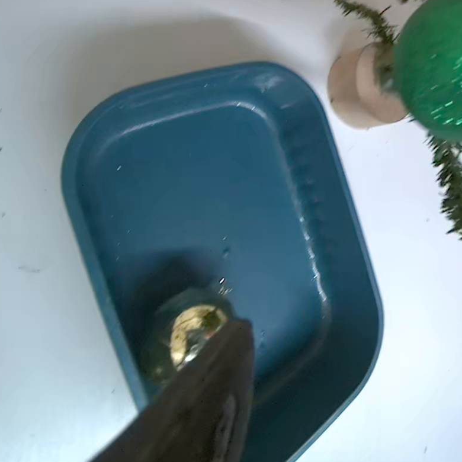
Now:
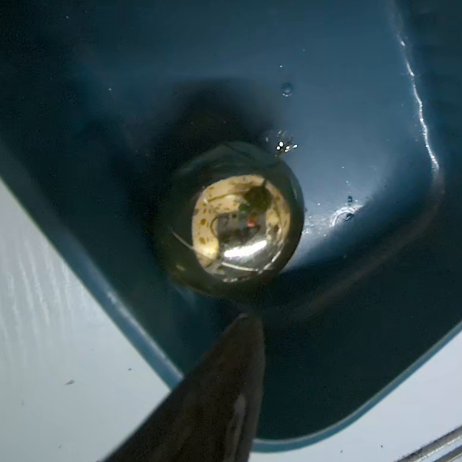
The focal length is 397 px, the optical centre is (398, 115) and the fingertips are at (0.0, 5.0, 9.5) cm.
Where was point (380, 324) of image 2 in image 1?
[285, 422]
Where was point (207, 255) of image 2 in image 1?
[177, 358]
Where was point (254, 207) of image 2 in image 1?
[209, 325]
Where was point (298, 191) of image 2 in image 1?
[235, 315]
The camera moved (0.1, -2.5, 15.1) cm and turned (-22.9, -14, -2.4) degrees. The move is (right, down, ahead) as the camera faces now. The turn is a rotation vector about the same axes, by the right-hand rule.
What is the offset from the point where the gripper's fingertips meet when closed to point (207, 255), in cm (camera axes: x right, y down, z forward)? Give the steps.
Same point in image 1: (177, 358)
Lens distortion: small
With the camera's turn undone = (177, 358) rotated by (22.9, 14, 2.4) degrees = (306, 157)
Shift in x = 306 - 207 = 99 px
Pixels from centre = 306 - 398 = -92 px
Depth = (focal length · move right - pixels from centre · move ahead) / shift = (397 · 0.1 - (-92) · 15.1) / 99 = (39.7 - (-1389.2)) / 99 = 1428.9 / 99 = 14.4 cm
Right of the camera ≈ -6.9 cm
Down from the camera ≈ 4.7 cm
Offset = (right, down, depth) - fingertips = (-6.9, 4.7, 14.4) - (0.0, 5.0, 9.5) = (-6.9, -0.3, 4.9) cm
Between the fingers? no
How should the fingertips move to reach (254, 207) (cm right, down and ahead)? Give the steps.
Same point in image 1: (209, 325)
Lens distortion: small
With the camera's turn undone = (209, 325) rotated by (22.9, 14, 2.4) degrees = (328, 136)
Shift in x = 328 - 254 = 74 px
Pixels from centre = 328 - 398 = -70 px
Depth = (focal length · move right - pixels from centre · move ahead) / shift = (397 · 0.1 - (-70) · 15.1) / 74 = (39.7 - (-1057)) / 74 = 1096.7 / 74 = 14.8 cm
Right of the camera ≈ -5.4 cm
Down from the camera ≈ 3.2 cm
Offset = (right, down, depth) - fingertips = (-5.4, 3.2, 14.8) - (0.0, 5.0, 9.5) = (-5.4, -1.8, 5.3) cm
Between the fingers? no
